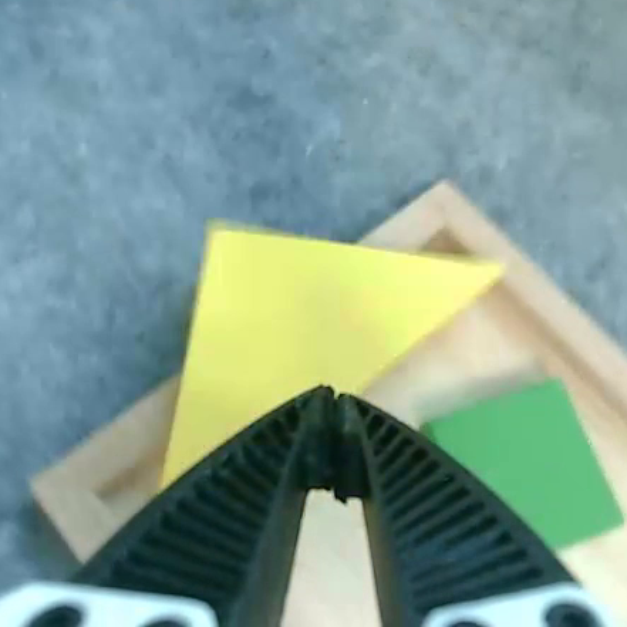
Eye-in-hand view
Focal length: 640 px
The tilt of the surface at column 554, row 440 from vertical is 88°.
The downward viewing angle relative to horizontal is 70°.
